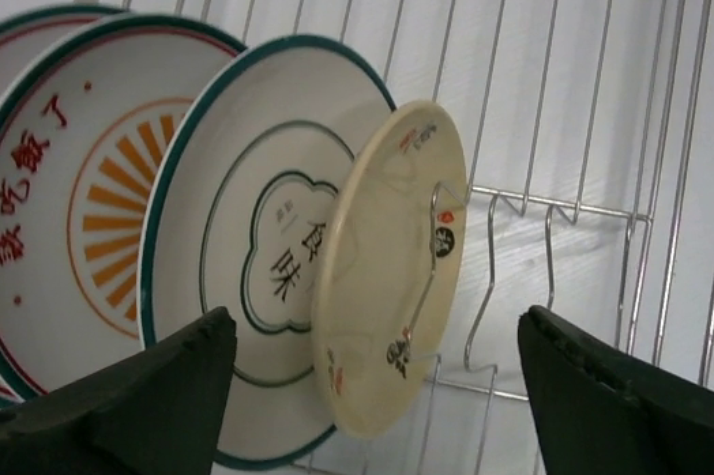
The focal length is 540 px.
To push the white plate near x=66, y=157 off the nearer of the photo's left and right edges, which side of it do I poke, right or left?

right

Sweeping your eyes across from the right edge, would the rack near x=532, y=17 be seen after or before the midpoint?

before

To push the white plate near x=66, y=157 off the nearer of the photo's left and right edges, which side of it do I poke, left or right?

right

